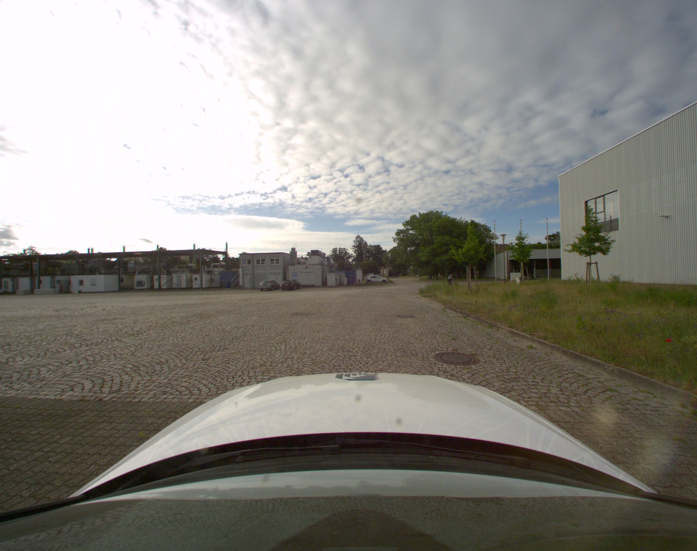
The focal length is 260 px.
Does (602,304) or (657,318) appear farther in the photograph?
(602,304)

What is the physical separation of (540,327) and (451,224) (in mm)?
53649

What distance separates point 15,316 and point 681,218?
4584 cm

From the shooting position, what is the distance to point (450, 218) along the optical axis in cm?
5629

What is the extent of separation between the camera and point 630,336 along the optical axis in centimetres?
428

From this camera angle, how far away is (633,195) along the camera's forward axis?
25610 mm

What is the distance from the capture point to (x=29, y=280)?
50.2 metres

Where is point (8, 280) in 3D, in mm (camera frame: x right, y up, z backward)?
(-66784, -1227, -50536)

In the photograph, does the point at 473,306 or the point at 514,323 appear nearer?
the point at 514,323

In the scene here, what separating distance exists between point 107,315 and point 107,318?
182 centimetres

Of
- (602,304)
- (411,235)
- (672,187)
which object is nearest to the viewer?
(602,304)

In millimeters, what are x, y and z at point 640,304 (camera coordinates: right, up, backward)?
(9745, -1034, -8849)

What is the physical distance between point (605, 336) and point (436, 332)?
10.6 ft

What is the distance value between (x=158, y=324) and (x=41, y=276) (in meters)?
67.9

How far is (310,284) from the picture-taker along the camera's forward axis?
41.1 meters

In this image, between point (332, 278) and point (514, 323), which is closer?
point (514, 323)

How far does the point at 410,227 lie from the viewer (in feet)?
218

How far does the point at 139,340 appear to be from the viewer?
648 centimetres

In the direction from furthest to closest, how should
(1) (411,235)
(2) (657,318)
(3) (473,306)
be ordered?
(1) (411,235), (3) (473,306), (2) (657,318)

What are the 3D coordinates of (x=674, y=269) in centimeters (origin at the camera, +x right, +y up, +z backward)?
(2743, 37, -2230)

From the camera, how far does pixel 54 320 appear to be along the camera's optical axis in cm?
1099

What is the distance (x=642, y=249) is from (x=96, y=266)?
7909 centimetres

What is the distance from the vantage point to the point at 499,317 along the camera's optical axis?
8.24 meters
